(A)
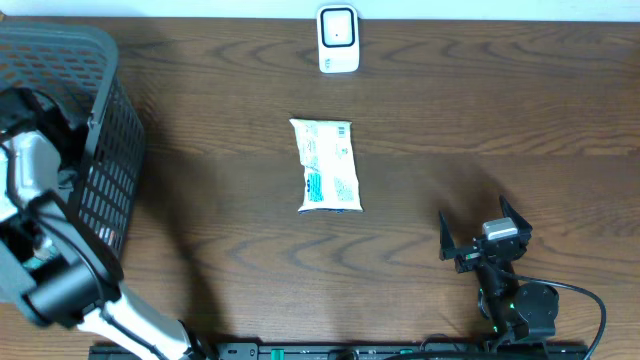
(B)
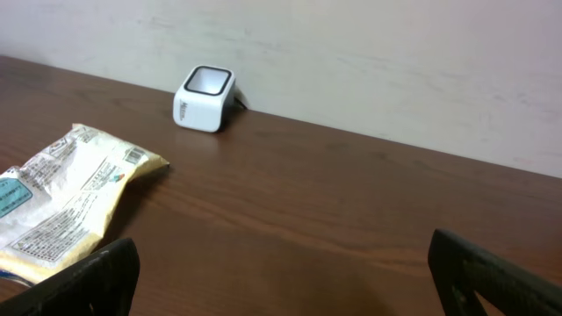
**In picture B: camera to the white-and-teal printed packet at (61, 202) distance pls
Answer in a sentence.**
I'd say 11 inches.

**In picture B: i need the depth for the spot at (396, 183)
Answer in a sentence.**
Its depth is about 18 inches.

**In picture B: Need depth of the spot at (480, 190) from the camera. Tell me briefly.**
About 19 inches from the camera.

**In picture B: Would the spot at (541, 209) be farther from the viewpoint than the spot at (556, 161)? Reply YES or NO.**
NO

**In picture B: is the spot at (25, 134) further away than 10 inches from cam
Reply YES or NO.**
YES

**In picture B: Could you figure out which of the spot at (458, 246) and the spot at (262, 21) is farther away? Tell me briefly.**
The spot at (262, 21).

